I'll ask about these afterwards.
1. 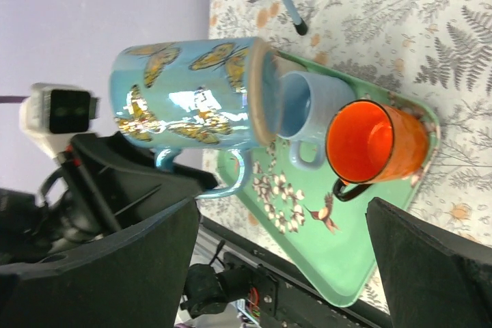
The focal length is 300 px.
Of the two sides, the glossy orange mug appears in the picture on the right.
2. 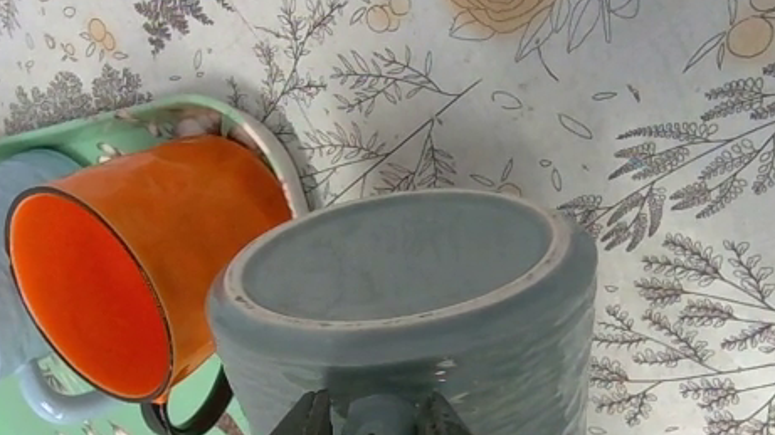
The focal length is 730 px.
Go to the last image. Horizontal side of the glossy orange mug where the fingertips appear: right
